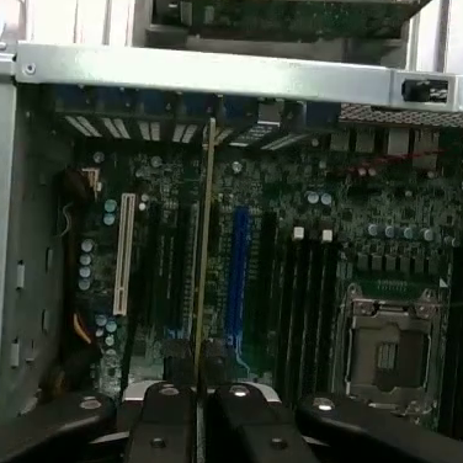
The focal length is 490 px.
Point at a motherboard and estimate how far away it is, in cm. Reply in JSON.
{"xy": [320, 283], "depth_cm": 35.5}
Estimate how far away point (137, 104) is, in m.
0.241
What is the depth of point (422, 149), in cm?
32.7
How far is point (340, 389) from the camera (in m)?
0.355
